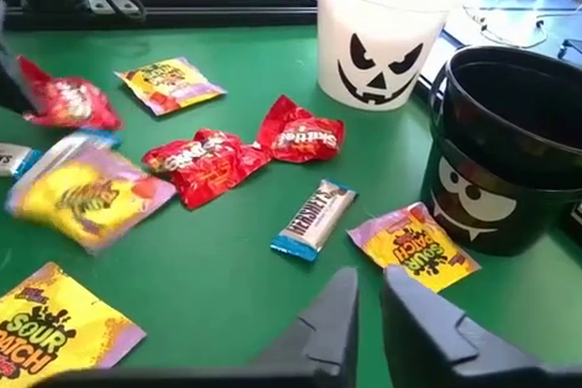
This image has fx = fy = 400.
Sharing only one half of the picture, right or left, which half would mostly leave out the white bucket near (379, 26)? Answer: left
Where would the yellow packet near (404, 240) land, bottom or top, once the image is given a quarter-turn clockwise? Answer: bottom
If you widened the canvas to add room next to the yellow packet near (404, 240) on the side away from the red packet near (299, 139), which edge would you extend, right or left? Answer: right
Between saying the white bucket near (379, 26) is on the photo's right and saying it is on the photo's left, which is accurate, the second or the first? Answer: the first
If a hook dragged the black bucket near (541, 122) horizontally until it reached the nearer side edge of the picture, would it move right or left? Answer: right
